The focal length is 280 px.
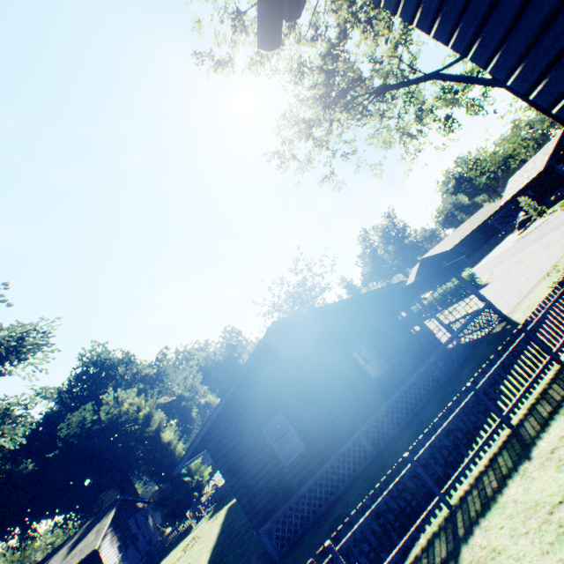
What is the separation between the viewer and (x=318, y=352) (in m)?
12.8

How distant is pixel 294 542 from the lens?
32.9ft

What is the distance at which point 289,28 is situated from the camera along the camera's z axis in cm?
1534

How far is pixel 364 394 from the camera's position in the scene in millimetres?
12203

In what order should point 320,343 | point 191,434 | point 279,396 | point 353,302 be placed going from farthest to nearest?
point 191,434, point 353,302, point 320,343, point 279,396

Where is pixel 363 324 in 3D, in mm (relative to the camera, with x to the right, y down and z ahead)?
(3907, 2048, 13516)

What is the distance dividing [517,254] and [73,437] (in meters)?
51.2

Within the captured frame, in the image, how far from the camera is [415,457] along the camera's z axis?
655 centimetres

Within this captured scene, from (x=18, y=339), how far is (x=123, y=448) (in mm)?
21452

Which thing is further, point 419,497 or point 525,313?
point 525,313

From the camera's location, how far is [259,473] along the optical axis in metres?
10.8

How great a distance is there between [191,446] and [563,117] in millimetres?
12387

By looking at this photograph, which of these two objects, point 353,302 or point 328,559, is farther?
point 353,302

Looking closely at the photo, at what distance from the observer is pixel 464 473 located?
652 cm

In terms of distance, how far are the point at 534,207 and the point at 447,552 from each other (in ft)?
141

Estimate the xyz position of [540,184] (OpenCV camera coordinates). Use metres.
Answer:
(36.83, -13.87, 40.16)

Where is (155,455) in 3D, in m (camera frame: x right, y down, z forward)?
(-14.81, 20.28, 33.03)

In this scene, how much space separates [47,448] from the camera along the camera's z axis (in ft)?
116

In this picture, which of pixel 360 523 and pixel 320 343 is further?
pixel 320 343

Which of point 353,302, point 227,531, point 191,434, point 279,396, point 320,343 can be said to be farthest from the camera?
point 191,434

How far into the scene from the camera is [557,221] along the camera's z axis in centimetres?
2580

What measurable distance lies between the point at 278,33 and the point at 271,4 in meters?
0.25

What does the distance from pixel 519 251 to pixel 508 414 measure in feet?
87.1
